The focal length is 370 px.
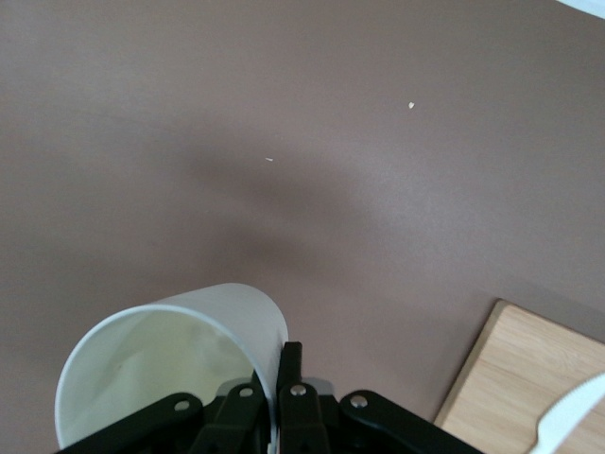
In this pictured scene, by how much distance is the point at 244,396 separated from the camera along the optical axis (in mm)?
115

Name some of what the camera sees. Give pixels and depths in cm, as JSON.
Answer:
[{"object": "cup", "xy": [171, 359], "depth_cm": 18.9}]

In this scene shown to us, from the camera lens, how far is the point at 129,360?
0.545 feet

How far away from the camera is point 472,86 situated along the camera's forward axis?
0.297 meters

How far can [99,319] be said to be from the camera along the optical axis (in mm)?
344

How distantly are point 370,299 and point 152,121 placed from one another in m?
0.248

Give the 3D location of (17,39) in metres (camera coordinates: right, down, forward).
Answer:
(-0.258, -0.170, 0.327)

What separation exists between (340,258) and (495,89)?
188mm

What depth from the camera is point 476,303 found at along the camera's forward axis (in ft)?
1.020

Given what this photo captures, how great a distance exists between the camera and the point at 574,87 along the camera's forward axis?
11.40 inches

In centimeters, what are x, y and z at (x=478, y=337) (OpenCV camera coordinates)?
(15.0, 9.4, 31.3)

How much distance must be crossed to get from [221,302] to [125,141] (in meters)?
0.241

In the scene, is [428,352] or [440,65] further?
[428,352]

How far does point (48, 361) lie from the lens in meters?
0.351

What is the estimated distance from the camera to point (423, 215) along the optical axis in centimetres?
30.9

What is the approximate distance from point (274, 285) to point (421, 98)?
0.661ft

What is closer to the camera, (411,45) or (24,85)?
(411,45)
